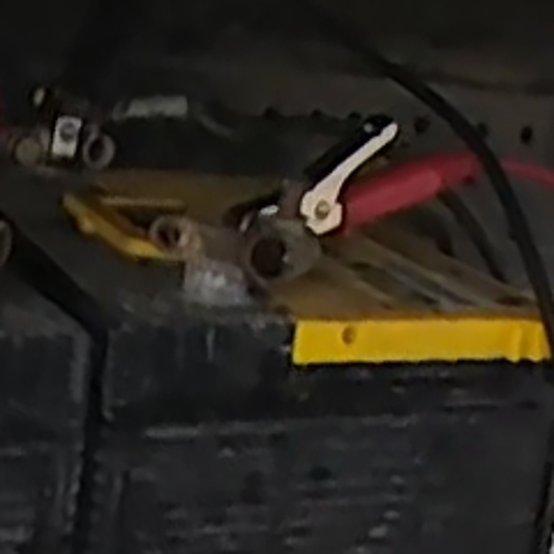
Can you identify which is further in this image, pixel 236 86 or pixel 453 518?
pixel 236 86

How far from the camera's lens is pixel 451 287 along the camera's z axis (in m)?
0.47

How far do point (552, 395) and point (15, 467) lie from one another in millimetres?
184

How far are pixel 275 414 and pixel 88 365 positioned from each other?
6.3 centimetres

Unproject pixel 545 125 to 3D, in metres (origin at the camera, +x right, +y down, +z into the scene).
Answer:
(0.182, -0.102, 0.878)

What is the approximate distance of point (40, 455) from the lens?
0.37 m

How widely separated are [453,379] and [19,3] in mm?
379

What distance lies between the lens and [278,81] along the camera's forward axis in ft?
2.53

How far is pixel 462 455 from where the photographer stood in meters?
0.44

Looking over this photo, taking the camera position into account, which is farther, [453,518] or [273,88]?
[273,88]

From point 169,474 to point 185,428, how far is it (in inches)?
0.58

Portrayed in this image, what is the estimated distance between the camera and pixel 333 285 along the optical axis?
0.46m

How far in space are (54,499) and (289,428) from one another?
0.07 m

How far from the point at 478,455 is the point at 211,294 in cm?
11.0

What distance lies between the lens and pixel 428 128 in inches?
31.68

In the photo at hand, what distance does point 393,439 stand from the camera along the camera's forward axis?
1.402ft

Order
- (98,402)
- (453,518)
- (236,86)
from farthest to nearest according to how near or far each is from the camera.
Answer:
(236,86) → (453,518) → (98,402)

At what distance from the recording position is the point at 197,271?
405 mm

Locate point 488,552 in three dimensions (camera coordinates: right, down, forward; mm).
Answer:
(73, 95, 458)

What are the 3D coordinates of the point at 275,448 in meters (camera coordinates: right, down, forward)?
(0.000, 0.052, 0.410)

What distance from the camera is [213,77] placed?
75.3 cm

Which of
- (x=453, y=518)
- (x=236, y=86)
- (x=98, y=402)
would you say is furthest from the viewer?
(x=236, y=86)
